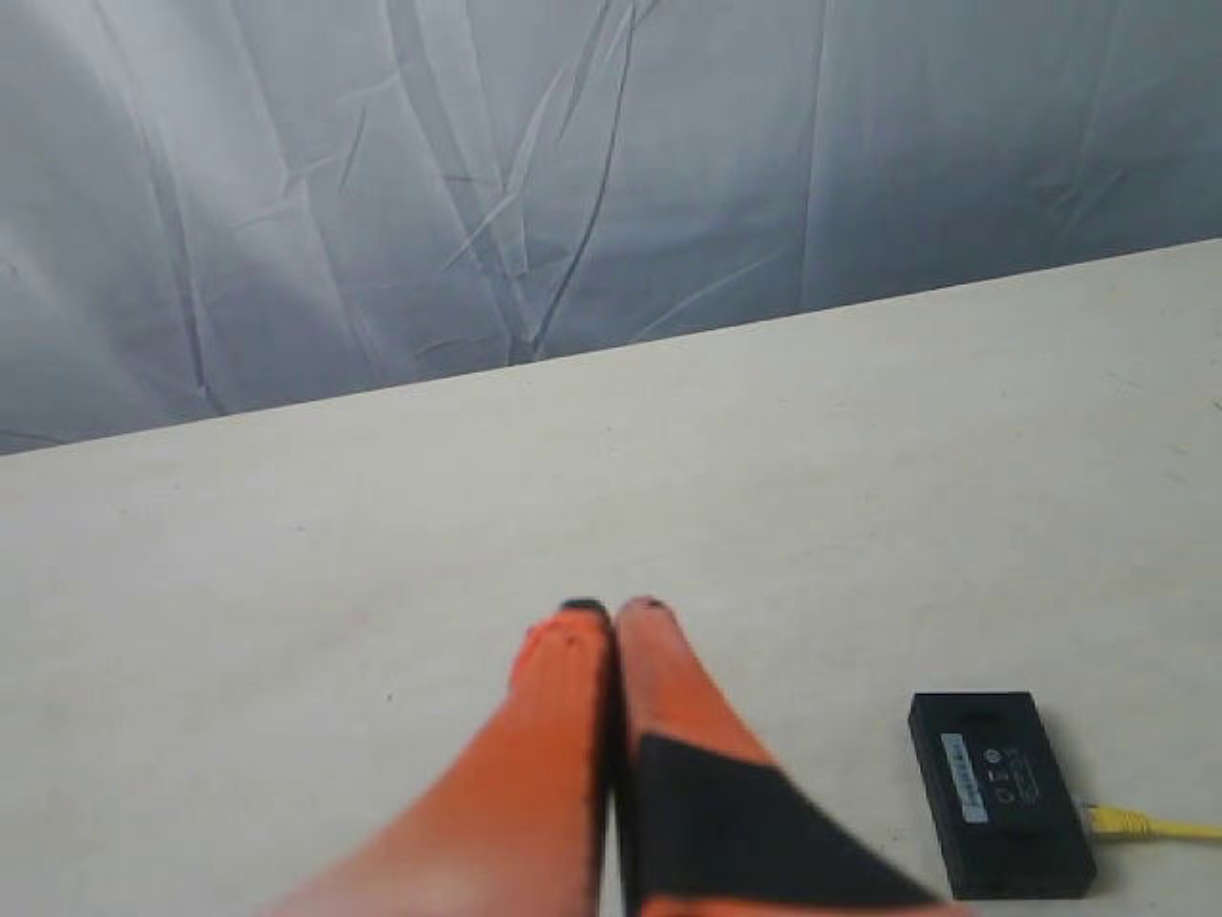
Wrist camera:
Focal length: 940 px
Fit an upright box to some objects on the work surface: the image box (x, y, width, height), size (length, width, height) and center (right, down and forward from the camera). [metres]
black rectangular box: [909, 692, 187, 208], [0.085, 0.056, 0.025], [0.166, 0.148, 0.424] m

